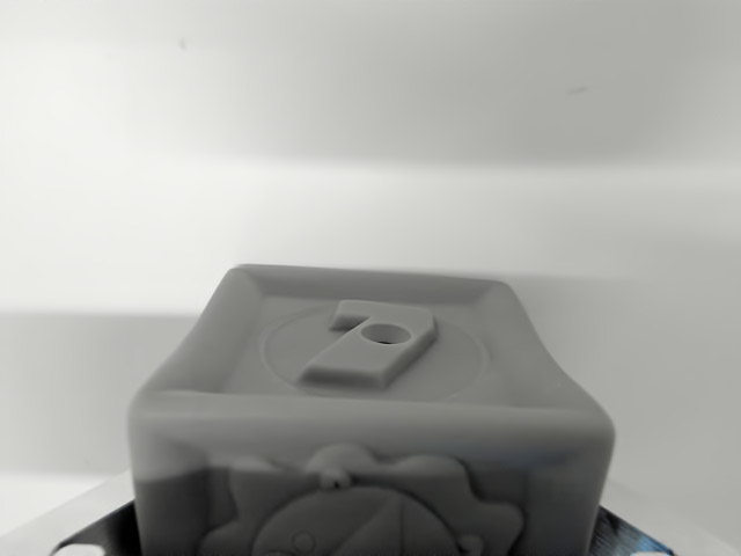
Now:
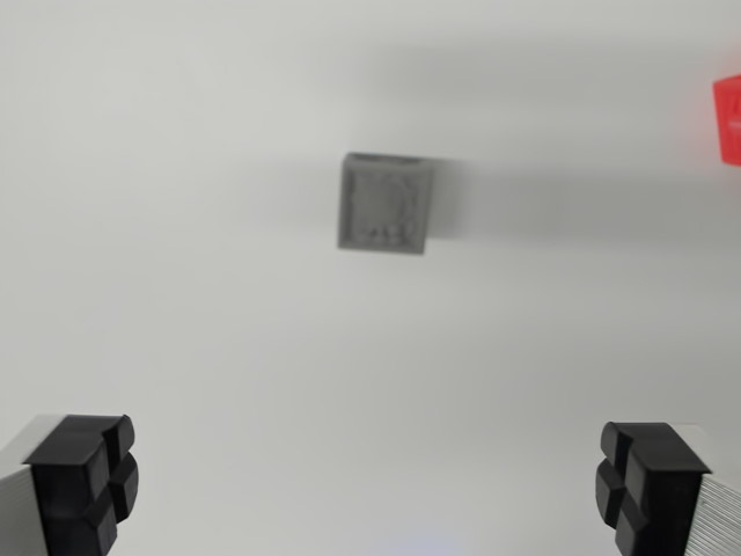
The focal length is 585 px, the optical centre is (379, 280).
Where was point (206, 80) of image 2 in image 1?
out of view
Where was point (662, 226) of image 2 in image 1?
out of view
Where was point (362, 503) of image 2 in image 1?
out of view
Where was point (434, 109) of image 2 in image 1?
[545, 111]
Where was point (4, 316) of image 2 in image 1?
out of view
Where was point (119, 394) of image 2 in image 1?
out of view
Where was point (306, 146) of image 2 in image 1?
[90, 245]
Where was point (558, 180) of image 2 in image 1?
out of view
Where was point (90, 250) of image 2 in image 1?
out of view
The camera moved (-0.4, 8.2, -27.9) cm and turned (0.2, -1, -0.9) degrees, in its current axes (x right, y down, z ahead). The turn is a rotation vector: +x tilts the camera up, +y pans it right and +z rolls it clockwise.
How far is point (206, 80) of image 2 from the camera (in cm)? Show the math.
Same point in image 1: out of view, so can't triangulate
Depth by eye ≈ 38.2 cm
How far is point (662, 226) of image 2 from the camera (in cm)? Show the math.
Same point in image 1: out of view, so can't triangulate
Depth by eye ≈ 40.4 cm
